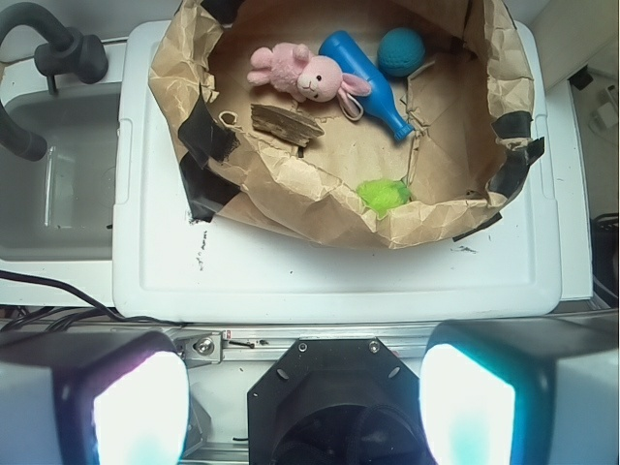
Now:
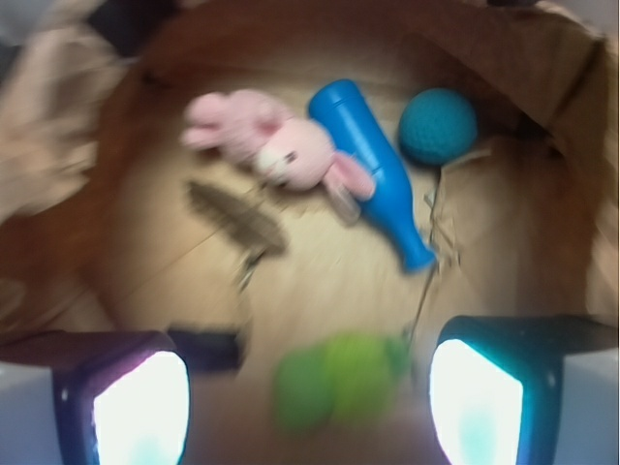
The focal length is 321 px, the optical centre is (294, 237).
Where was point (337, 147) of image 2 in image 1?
[343, 71]
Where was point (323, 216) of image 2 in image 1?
[339, 119]
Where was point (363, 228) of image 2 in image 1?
[366, 122]
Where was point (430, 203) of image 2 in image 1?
[404, 102]
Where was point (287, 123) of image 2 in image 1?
[312, 59]
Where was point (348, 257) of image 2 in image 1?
[359, 141]
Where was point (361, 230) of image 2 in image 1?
[365, 124]
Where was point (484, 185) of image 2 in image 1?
[436, 85]
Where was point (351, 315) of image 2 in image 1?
[367, 176]
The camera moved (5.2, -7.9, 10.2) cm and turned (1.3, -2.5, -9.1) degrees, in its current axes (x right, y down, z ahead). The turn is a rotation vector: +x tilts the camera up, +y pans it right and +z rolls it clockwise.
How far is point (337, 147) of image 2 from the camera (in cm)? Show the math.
In image 1: (343, 71)
Lens distortion: small
Without the rotation = (343, 71) rotated by (-1.3, 2.5, 9.1) degrees = (382, 89)
Disparity in y = 89 - 147 = -58 px
Pixels from centre = 89 - 237 = -148 px
Depth = (focal length × move down - pixels from centre × move ahead) / disparity = (321 × (-7.9) - (-148) × 10.2) / (-58) = (-2535.9 - (-1509.6)) / (-58) = -1026.3 / (-58) = 17.7 cm
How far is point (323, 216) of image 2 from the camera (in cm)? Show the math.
In image 1: (339, 119)
Lens distortion: small
Without the rotation = (339, 119) rotated by (-1.3, 2.5, 9.1) degrees = (371, 136)
Disparity in y = 136 - 216 = -80 px
Pixels from centre = 136 - 237 = -101 px
Depth = (focal length × move down - pixels from centre × move ahead) / disparity = (321 × (-7.9) - (-101) × 10.2) / (-80) = (-2535.9 - (-1030.2)) / (-80) = -1505.7 / (-80) = 18.8 cm
